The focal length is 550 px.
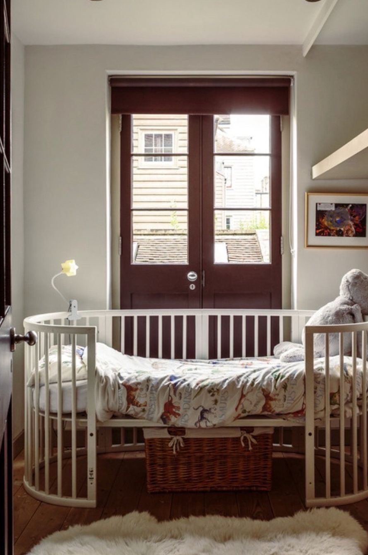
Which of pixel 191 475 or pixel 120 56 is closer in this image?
pixel 191 475

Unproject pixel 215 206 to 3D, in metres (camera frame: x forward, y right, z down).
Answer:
(3.68, 0.22, -0.48)

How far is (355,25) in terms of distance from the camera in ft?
10.3

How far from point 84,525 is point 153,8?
2577 mm

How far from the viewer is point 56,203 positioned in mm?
3543

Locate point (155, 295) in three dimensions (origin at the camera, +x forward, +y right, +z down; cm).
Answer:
(371, -19, 12)

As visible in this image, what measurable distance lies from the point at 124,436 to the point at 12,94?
214 centimetres

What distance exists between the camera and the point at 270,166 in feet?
12.1

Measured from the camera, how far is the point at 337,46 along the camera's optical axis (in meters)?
3.47

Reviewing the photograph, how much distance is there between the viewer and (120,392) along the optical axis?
268cm

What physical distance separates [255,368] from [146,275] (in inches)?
45.7

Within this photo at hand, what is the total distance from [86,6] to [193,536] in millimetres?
2648

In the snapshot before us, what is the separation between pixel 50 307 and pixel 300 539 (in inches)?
80.7

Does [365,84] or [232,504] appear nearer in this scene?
[232,504]

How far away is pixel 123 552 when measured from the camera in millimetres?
2119

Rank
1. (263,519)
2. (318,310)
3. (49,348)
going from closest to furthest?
(263,519) → (49,348) → (318,310)

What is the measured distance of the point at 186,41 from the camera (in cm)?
342

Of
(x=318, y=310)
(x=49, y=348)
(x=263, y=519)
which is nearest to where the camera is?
(x=263, y=519)

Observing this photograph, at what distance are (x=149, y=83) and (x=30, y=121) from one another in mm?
814

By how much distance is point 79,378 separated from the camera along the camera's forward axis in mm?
2749

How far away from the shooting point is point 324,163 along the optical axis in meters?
3.26

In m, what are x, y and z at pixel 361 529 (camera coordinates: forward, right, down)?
(2.29, 0.72, 1.03)

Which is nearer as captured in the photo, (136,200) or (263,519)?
(263,519)
